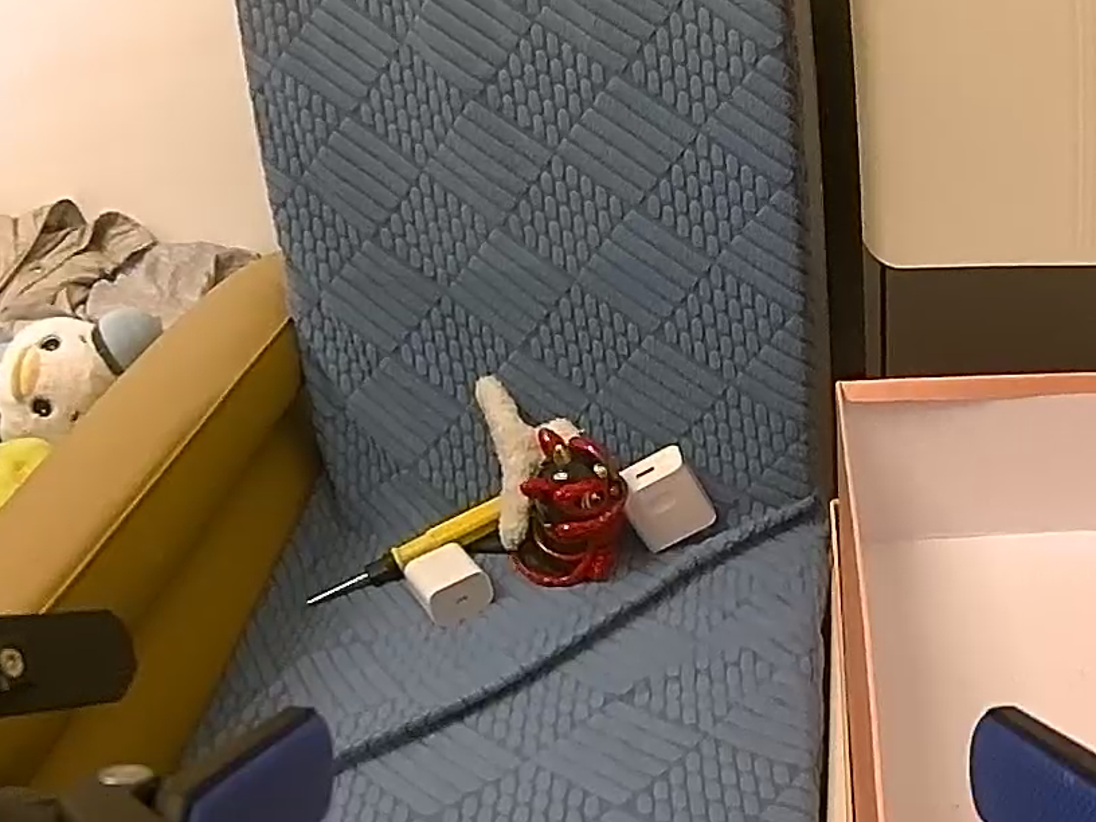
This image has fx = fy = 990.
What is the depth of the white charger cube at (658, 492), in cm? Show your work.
Physical size ≈ 5.5 cm
Edge pixels: (641, 461), (685, 540)
Size in pixels = sqrt((685 - 641)^2 + (540 - 461)^2) = 90 px
Depth = focal length * physical size / size in pixels = 990 * 5.5 / 90 = 60.5 cm
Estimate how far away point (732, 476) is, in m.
0.616
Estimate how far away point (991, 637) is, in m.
0.523
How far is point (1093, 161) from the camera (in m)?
0.463
